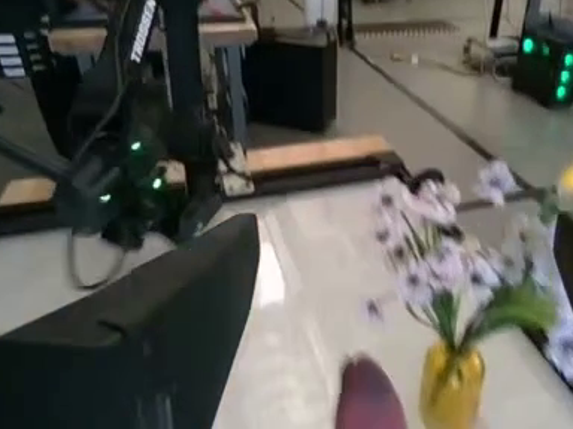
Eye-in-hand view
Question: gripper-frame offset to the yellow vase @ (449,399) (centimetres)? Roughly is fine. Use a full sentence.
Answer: In the end effector's own frame, reaching the yellow vase @ (449,399) takes a move of 8 cm to the right, 34 cm down and 28 cm forward.

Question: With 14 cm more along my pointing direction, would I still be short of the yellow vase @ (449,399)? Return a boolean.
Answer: True

